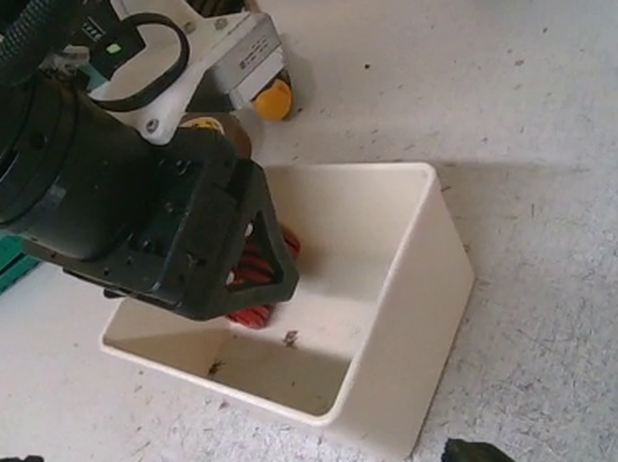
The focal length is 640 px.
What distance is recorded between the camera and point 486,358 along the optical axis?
27.5 cm

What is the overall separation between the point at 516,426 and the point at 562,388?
22mm

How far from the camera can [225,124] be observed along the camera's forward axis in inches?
17.65

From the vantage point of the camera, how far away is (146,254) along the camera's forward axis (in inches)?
8.55

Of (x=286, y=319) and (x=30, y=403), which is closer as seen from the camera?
(x=286, y=319)

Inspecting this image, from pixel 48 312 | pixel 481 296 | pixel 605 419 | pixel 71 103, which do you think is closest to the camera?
pixel 71 103

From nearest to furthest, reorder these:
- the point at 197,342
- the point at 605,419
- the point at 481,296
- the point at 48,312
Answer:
the point at 605,419
the point at 481,296
the point at 197,342
the point at 48,312

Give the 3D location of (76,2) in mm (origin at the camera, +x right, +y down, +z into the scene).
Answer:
(-58, -57, 156)

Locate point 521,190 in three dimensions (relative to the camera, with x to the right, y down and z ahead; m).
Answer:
(0.097, -0.018, 0.313)

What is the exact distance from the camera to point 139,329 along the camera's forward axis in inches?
12.00

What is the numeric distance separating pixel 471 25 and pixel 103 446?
330mm

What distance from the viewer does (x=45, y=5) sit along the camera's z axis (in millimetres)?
152

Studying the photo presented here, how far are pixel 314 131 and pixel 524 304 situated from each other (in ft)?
0.62

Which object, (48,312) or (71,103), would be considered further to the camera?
(48,312)

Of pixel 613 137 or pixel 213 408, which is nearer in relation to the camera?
pixel 613 137

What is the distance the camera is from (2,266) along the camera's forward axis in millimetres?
502

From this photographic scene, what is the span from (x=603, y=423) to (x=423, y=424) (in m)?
0.07

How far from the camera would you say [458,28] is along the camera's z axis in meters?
0.40

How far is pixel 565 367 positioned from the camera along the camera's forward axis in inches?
10.15

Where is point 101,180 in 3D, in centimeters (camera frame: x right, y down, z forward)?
(-6.9, -1.7, 20.7)

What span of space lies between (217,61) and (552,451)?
19.1 cm

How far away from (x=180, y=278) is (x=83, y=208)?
0.04 m

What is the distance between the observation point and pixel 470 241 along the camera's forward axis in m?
0.31
